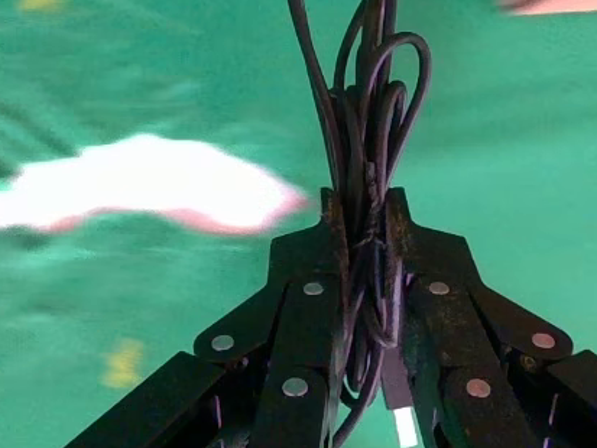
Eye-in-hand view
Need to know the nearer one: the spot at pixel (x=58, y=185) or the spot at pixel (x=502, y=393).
the spot at pixel (x=502, y=393)
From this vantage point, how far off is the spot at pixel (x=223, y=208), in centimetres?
22 centimetres
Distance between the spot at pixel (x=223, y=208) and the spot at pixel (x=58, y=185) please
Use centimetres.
5 centimetres
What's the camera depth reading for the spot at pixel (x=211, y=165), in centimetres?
22 centimetres
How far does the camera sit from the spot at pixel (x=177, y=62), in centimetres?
21 centimetres
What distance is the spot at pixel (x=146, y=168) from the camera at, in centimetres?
21 centimetres
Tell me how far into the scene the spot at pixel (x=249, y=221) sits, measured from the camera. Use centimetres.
22 centimetres
